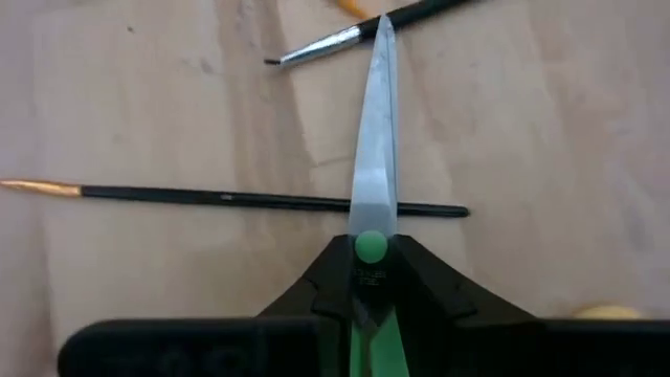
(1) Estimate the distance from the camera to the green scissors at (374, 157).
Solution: roughly 10.8 cm
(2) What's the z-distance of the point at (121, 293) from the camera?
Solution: roughly 11.0 cm
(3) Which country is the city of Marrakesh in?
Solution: Marrakesh is in Morocco.
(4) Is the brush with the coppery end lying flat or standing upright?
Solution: It is lying flat.
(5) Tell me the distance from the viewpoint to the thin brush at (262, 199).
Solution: roughly 11.4 cm
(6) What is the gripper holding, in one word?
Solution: Scissors
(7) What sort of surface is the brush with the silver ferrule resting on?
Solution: It is resting on a pale wooden surface.
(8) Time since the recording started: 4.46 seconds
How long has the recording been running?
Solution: 4.46 seconds
